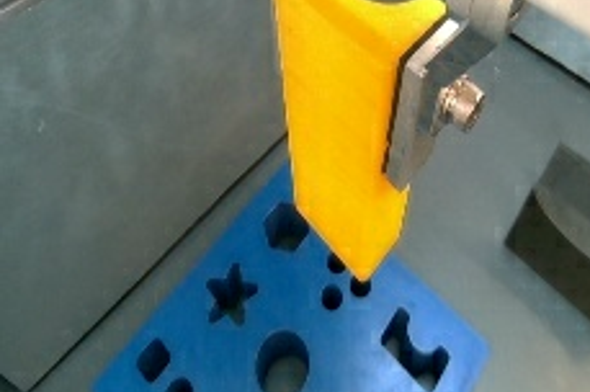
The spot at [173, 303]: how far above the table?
Its height is 1.9 inches.

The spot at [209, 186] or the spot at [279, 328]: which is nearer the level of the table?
It's the spot at [209, 186].

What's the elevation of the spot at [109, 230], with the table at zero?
It's 1.7 inches up.

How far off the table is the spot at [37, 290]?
It's 2.0 inches up.

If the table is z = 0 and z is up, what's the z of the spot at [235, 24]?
Its height is 3.6 inches.

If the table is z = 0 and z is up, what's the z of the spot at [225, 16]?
It's 3.9 inches up.

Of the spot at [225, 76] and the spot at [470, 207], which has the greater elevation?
The spot at [225, 76] is higher.

